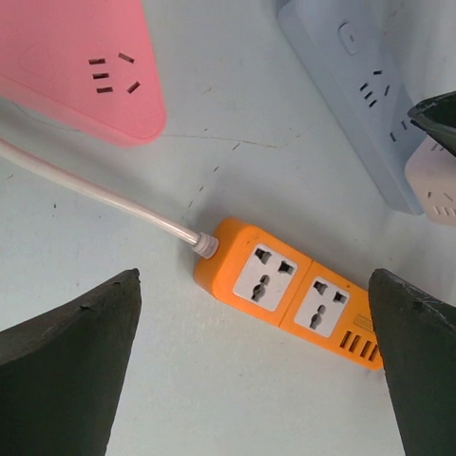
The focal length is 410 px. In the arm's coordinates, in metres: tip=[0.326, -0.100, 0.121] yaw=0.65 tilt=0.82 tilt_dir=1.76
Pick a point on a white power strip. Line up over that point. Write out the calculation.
White power strip: at (332, 33)
Where the gripper would land: (181, 237)
Error right in the image: about 0.093 m
Error up in the image: about 0.119 m
Image right, in the arm's axes = (cos(yaw), sin(yaw)) = (cos(0.65), sin(0.65)) = (0.796, 0.605)
Image up, in the arm's axes = (-sin(yaw), cos(yaw)) = (-0.605, 0.796)
Move = error right * image right + error up * image up = 0.093 * (0.796, 0.605) + 0.119 * (-0.605, 0.796) = (0.002, 0.151) m
Goal = tip + move = (0.326, -0.100) + (0.002, 0.151) = (0.328, 0.051) m
Distance to move = sqrt(0.002^2 + 0.151^2) = 0.151 m
Already lined up (within 0.02 m)? 0.151 >= 0.02, so no
